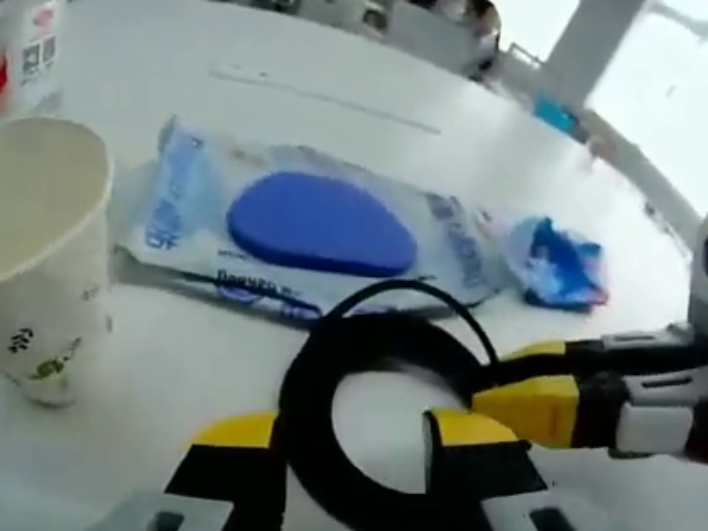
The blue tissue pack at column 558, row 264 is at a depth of 288 mm.
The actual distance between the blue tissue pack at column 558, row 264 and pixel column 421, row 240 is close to 154 mm.
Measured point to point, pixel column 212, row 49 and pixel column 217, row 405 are 448 mm apart.
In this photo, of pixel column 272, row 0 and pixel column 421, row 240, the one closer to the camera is pixel column 421, row 240.
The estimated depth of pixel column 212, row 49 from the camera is 384 mm.
